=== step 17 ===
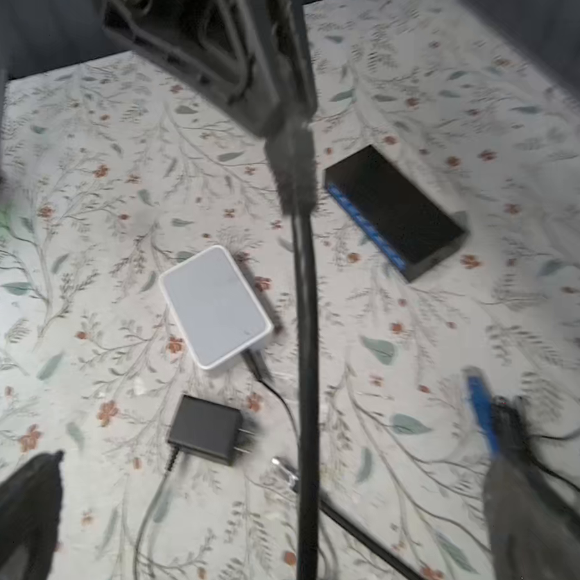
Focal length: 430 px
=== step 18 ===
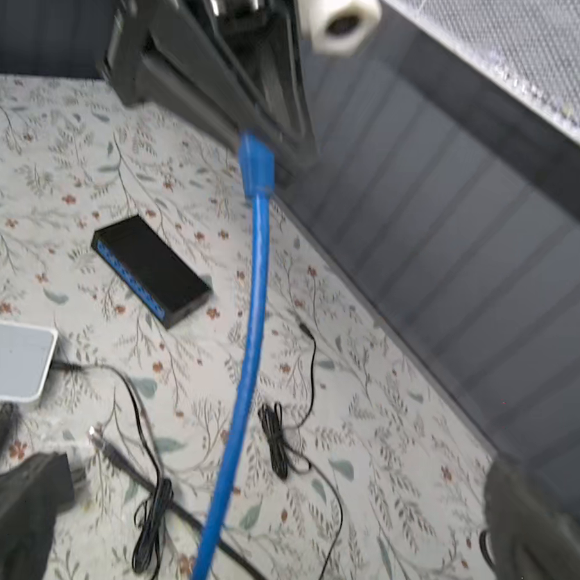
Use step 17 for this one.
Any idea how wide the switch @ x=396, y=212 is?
roughly 0.071 metres
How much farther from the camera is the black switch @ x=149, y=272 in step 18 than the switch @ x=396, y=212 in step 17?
0.080 metres
